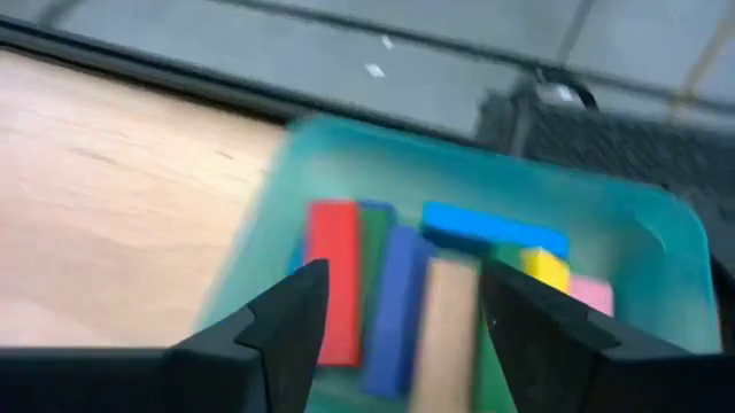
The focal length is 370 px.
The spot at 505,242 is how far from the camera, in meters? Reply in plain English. The spot at 505,242 has a depth from the camera of 0.190 meters.
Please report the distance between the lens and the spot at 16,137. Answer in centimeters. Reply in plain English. From the lens, the spot at 16,137 is about 25.9 centimeters away.
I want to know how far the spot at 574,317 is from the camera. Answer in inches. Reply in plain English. Seen from the camera, the spot at 574,317 lies at a depth of 2.7 inches.
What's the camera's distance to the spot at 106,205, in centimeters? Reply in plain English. Measured from the camera, the spot at 106,205 is 23.4 centimeters away.
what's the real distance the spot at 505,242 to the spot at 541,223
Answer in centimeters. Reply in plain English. The real-world distance between the spot at 505,242 and the spot at 541,223 is approximately 2.5 centimeters.
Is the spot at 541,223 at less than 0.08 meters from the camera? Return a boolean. False
